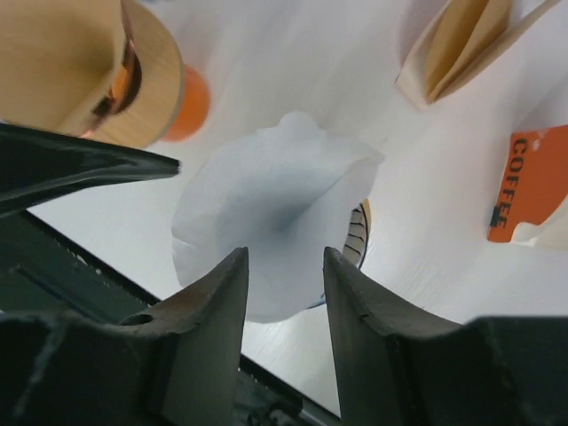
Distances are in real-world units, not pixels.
Q1. How far are the spot at pixel <516, 120> and the spot at pixel <106, 148> from each other?
A1. roughly 43.7 cm

Q2. Distance of the spot at pixel <516, 120> from the lens?
A2. roughly 39.0 cm

Q3. The spot at pixel <329, 88> or the spot at pixel <106, 148>: which one is farther away from the camera?
A3. the spot at pixel <329, 88>

Q4. What depth would a depth sensor at the camera report for the spot at pixel <183, 186>?
A4. roughly 41.3 cm

Q5. For this image, determine the depth of the spot at pixel <408, 145>.
A5. roughly 39.7 cm

Q6. What distance is the spot at pixel <384, 214> from the camera at?
A6. roughly 40.9 cm

Q7. I'd like the distance from the camera to the spot at pixel <438, 106>.
A7. roughly 39.0 cm

Q8. Please estimate how far the spot at pixel <183, 186> lies from the spot at pixel <408, 145>.
A8. roughly 26.8 cm

